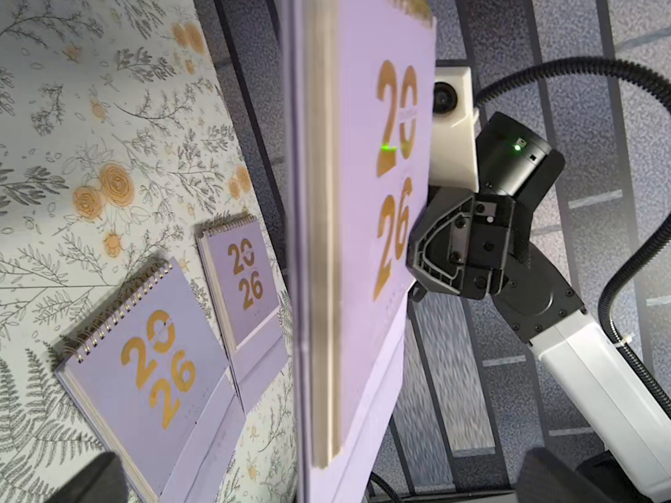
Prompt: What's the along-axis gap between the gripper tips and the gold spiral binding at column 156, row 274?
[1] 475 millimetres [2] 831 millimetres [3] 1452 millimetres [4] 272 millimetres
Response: [4] 272 millimetres

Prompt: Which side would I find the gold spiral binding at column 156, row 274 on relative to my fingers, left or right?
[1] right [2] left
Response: [2] left

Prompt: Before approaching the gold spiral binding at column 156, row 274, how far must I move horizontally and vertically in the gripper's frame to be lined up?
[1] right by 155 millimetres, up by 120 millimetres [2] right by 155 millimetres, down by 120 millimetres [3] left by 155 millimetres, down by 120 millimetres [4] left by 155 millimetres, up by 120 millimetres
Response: [3] left by 155 millimetres, down by 120 millimetres

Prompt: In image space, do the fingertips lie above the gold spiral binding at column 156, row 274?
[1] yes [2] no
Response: [2] no

